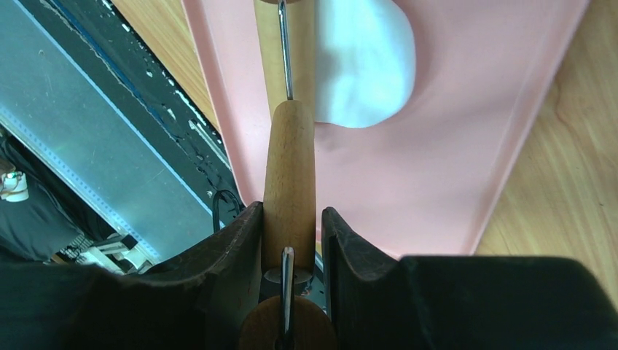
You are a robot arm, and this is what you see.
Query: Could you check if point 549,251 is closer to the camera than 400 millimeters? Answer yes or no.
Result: Yes.
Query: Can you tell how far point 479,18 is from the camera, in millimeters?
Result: ~149 millimeters.
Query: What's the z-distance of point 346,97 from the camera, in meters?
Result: ~0.199 meters.
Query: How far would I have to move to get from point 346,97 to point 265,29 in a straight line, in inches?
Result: ~2.6 inches.
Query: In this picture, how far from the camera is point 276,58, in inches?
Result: ~6.5 inches.
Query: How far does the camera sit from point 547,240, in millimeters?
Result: ~209 millimeters.
